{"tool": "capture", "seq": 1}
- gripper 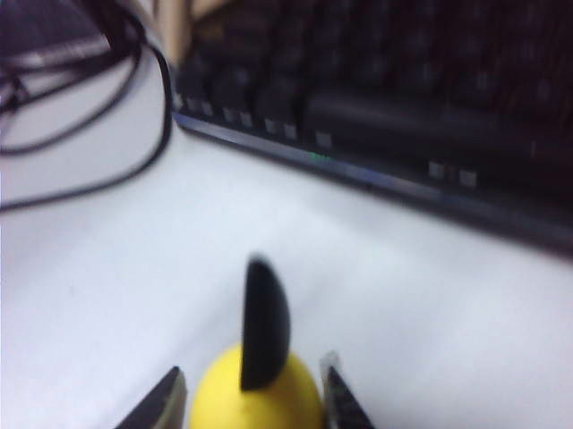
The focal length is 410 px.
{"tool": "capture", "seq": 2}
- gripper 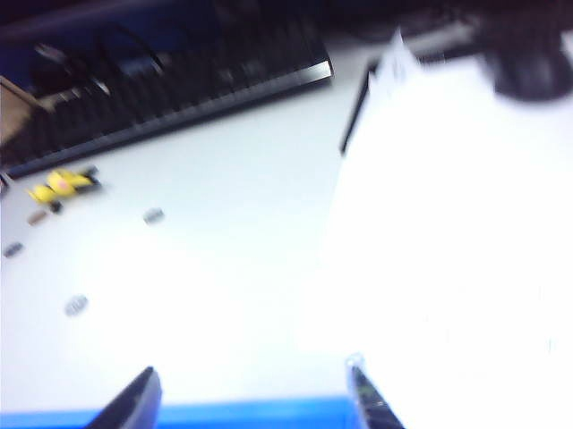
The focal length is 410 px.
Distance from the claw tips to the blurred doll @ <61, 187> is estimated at 423 mm.
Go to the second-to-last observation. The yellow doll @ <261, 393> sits 81 mm from the camera.
